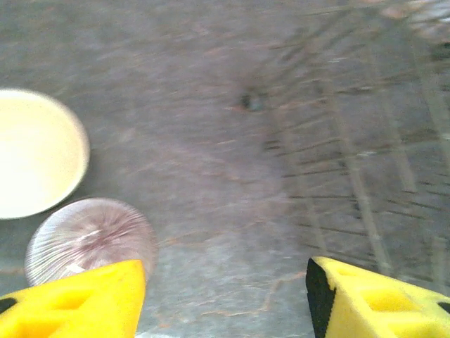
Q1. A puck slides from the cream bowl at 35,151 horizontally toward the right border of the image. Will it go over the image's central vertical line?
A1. yes

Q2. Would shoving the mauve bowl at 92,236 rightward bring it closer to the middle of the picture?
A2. yes

